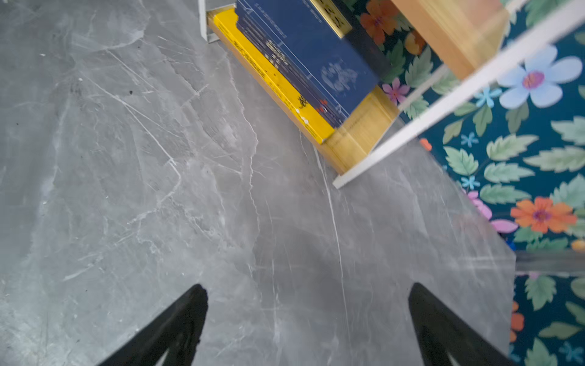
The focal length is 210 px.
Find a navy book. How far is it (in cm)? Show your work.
Pixel: (248, 28)
Opposite edges: (238, 16), (338, 126)
Span in pixels = √((338 − 238)² + (126 − 16)²) = 149 px
Actual span ≈ 18.4 cm
Distance = focal length × actual span ÷ span in pixels = 210 × 18.4 ÷ 149 = 25.9 cm
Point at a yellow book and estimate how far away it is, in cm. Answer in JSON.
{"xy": [320, 128], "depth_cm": 28.0}
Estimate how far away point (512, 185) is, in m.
0.422
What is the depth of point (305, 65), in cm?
25.6
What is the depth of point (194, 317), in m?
0.082
